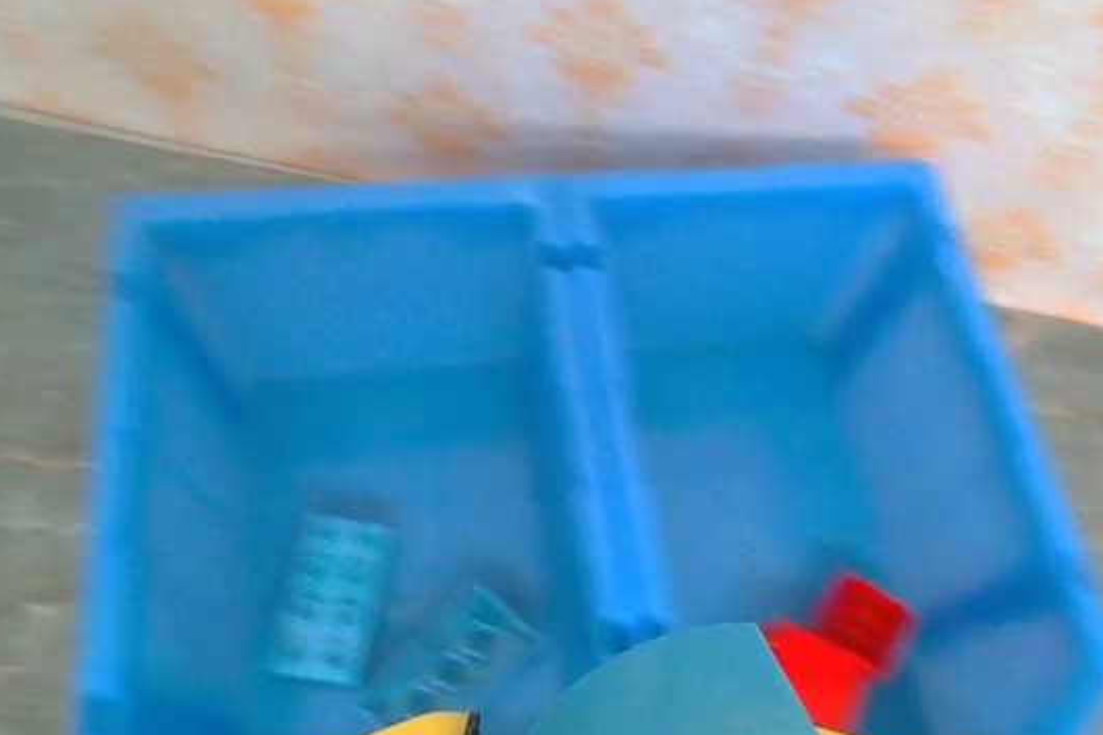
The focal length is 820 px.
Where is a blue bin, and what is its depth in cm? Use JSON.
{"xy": [686, 331], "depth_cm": 38.8}
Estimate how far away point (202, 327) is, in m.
0.314
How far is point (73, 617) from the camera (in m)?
0.324
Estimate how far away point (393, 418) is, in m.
0.370
